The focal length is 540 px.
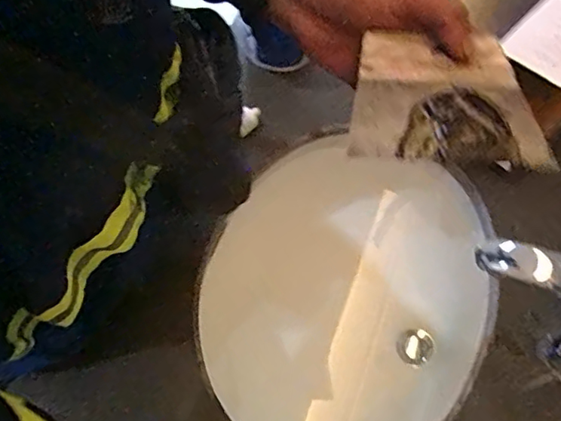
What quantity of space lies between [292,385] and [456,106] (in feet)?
1.63

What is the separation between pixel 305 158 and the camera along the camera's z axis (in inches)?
34.75

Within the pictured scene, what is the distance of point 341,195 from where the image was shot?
0.87 meters

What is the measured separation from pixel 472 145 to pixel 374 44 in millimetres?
90

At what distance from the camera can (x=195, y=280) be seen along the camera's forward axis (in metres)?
0.63

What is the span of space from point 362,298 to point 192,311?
299 millimetres

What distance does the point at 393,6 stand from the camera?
1.095ft

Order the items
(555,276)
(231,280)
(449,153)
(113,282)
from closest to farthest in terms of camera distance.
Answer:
1. (449,153)
2. (555,276)
3. (113,282)
4. (231,280)

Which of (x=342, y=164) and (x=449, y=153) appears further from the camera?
(x=342, y=164)

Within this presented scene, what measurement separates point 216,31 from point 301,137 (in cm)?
27.4

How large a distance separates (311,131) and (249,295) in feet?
0.81

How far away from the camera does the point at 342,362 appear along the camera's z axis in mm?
772

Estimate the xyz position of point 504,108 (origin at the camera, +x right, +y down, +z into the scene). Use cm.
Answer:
(12.9, -5.9, 31.6)

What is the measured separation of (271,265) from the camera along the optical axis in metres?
0.80

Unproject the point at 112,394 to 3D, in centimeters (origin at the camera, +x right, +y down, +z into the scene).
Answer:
(-16.2, 17.7, 51.8)

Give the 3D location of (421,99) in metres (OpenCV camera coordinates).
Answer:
(0.080, -0.063, 0.311)

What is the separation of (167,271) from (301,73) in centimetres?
33.4

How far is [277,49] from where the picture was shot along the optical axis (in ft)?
2.47

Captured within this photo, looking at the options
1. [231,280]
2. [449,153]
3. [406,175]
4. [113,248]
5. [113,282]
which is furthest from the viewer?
[406,175]

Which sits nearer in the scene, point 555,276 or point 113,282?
point 555,276

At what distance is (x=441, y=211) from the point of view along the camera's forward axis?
816 mm

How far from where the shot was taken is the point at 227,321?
2.380ft
